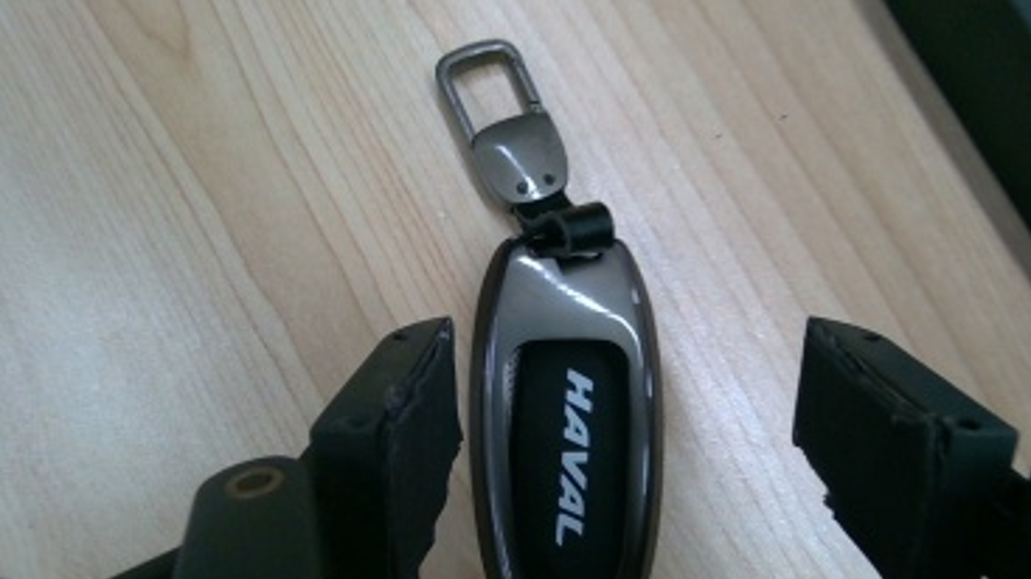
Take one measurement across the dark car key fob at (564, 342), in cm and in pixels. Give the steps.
Actual size ≈ 3.8 cm
Opposite edges: (475, 350), (654, 335)
Size in the image = √((654 - 475)² + (350 - 335)²) = 180 px
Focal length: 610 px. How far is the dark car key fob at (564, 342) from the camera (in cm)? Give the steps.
Distance from the camera = focal length × actual size / size in the image = 610 × 3.8 / 180 = 12.9 cm
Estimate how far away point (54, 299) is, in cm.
13.8
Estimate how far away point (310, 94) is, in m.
0.148
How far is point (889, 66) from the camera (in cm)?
16.1
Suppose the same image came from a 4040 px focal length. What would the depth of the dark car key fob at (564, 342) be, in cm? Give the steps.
Distance from the camera = focal length × actual size / size in the image = 4040 × 3.8 / 180 = 85.3 cm
